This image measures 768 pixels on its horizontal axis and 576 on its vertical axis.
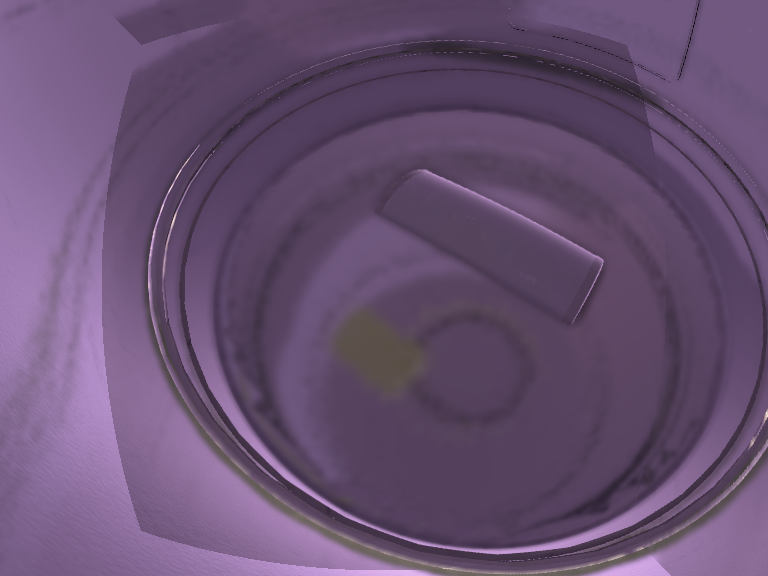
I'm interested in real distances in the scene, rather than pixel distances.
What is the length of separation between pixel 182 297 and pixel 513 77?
30.9cm

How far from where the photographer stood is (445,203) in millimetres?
215

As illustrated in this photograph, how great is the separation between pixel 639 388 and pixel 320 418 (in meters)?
0.158

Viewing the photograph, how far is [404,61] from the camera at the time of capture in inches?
10.54

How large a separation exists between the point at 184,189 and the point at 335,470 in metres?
0.165

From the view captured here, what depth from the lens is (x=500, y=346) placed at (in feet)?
0.550

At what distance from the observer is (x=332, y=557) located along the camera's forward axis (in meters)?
0.046

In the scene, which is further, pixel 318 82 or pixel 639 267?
pixel 318 82

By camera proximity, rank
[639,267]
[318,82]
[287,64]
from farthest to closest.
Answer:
[318,82] → [287,64] → [639,267]

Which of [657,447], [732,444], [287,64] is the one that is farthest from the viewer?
[287,64]

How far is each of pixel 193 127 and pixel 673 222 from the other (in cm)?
33.1

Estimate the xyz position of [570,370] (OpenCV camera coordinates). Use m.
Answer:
(0.090, 0.040, 0.155)

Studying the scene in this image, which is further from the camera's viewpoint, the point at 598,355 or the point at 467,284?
the point at 467,284

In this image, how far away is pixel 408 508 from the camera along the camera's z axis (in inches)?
5.07

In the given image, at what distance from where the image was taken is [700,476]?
0.268 ft

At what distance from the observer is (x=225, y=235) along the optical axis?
0.223 metres

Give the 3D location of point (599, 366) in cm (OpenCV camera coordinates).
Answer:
(10.7, 3.9, 15.4)

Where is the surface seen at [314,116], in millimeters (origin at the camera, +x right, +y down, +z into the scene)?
(-57, -141, 269)

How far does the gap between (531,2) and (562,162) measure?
138mm

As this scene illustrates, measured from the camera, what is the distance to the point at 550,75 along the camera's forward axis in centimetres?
25.1

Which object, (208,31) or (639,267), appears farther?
(639,267)

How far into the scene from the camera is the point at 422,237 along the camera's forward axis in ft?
0.699

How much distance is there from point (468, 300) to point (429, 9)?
238mm
